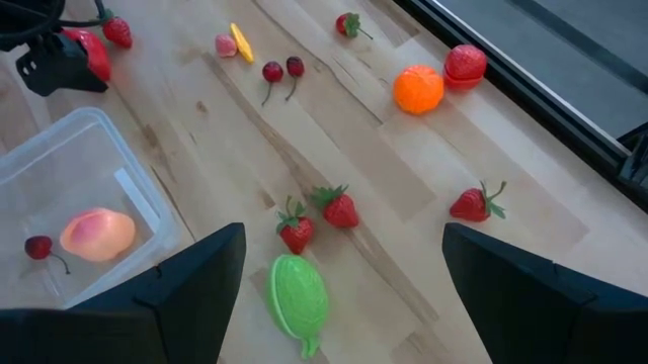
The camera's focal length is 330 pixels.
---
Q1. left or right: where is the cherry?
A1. Left.

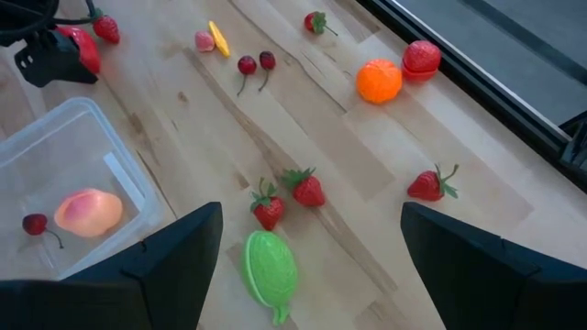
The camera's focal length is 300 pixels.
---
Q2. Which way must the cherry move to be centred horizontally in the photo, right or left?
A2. Right.

